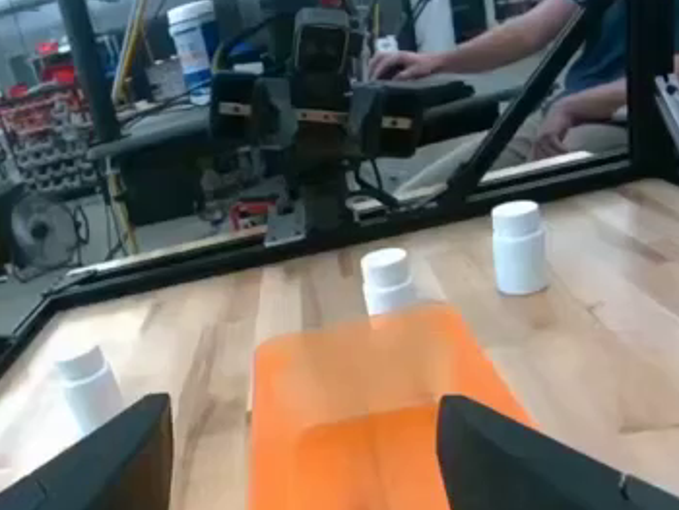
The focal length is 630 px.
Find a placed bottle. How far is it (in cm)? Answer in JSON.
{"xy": [513, 218], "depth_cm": 50.8}
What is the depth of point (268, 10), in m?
0.59
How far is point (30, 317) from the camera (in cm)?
76.7
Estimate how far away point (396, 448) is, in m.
0.40
